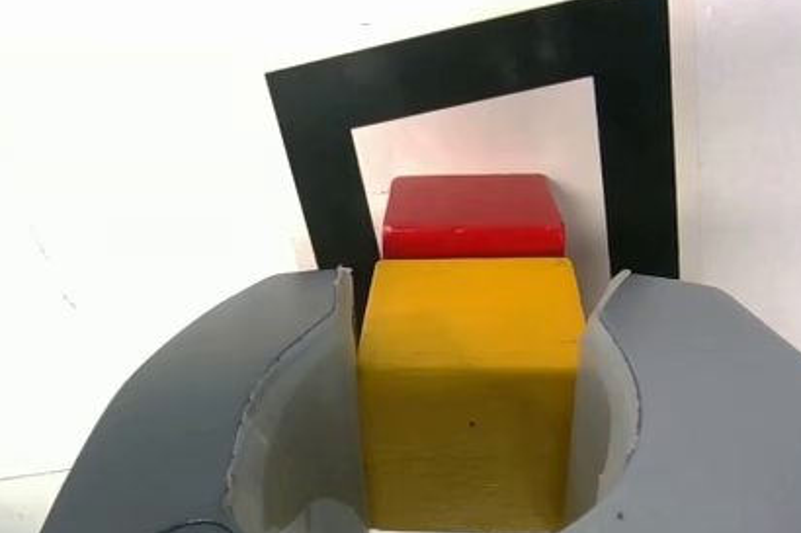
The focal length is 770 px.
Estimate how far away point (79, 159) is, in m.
0.208
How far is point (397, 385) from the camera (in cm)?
12.4
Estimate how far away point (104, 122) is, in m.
0.202
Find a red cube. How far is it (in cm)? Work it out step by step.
Position in the image: (471, 213)
Edges: (385, 216), (563, 216)
Span in pixels = 563 − 385 = 178 px
Real span ≈ 3.9 cm
Distance from the camera = focal length × real span ÷ span in pixels = 770 × 3.9 ÷ 178 = 16.9 cm
